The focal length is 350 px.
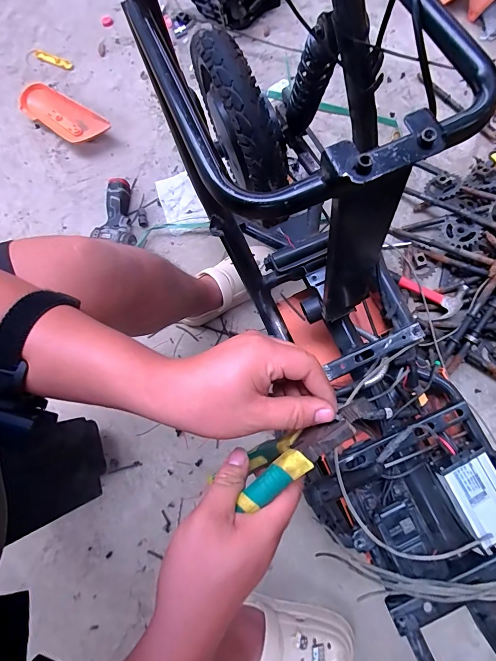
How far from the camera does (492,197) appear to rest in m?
0.802

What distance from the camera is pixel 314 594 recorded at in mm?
750

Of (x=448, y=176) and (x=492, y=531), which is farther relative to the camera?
(x=448, y=176)

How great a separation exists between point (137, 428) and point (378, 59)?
82.7 cm

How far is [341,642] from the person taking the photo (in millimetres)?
689

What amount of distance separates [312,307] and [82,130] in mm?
921

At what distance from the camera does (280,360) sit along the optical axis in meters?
0.261

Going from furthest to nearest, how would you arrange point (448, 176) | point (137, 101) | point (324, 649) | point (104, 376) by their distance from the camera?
1. point (137, 101)
2. point (448, 176)
3. point (324, 649)
4. point (104, 376)

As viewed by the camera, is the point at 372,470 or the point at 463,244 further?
the point at 463,244

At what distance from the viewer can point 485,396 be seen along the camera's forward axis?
766mm

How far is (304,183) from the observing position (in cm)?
21.9

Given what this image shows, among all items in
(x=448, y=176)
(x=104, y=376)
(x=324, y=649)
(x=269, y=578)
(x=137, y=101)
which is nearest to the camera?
(x=104, y=376)

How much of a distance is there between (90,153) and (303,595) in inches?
47.11

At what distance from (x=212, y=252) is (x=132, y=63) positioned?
2.196ft

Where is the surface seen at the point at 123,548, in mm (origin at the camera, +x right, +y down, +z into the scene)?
(-256, 447, 822)

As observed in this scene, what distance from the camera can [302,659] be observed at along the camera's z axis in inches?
26.62

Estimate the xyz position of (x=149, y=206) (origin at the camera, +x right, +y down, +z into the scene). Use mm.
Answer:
(-262, -348, 945)

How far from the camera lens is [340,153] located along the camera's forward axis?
20.1 centimetres

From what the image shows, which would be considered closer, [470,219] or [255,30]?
[470,219]

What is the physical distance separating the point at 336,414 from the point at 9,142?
1252 mm

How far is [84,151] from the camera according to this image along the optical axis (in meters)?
0.994

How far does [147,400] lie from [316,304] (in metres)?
0.318

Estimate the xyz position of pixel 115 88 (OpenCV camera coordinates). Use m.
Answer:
(-0.395, -0.738, 1.010)
